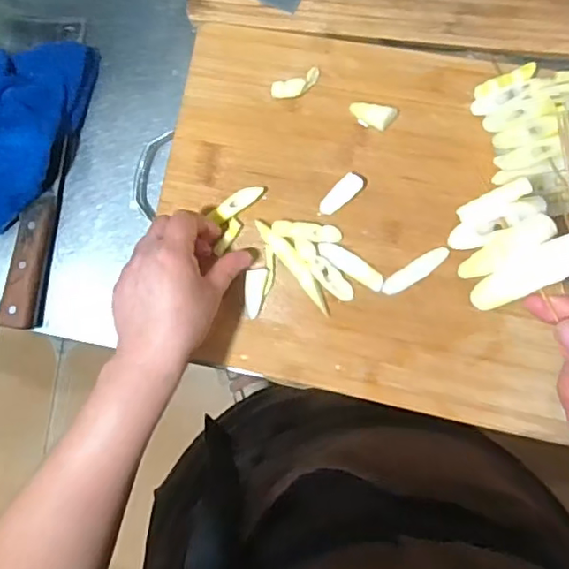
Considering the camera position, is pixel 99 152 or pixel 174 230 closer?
pixel 174 230

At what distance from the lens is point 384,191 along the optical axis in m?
0.485

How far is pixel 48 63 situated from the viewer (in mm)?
500

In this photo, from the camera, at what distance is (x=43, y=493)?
0.355 m

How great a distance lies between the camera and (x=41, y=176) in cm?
49.8

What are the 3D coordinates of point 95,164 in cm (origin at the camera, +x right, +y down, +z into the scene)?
(-17.9, -11.4, 52.9)

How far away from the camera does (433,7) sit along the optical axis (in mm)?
488

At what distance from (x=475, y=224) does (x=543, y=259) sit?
1.52 inches

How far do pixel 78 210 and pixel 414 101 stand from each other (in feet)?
1.049

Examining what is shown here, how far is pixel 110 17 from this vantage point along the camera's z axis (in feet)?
1.761

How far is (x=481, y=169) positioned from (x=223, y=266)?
220mm

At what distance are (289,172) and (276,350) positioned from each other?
0.496 ft

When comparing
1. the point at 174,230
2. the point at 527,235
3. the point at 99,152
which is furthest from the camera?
the point at 99,152

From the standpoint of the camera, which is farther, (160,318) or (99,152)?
(99,152)

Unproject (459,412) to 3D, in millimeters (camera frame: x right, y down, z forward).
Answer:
(138, 99, 482)

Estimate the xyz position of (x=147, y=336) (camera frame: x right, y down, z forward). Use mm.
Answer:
(-95, 34, 395)

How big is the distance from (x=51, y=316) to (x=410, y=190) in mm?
340

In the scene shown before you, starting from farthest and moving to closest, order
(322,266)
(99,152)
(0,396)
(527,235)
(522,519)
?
(0,396) > (99,152) > (322,266) > (522,519) > (527,235)

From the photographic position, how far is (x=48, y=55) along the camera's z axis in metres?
0.505

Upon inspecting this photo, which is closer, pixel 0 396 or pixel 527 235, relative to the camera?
pixel 527 235

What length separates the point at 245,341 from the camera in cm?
49.5

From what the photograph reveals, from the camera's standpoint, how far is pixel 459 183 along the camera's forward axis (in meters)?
0.472
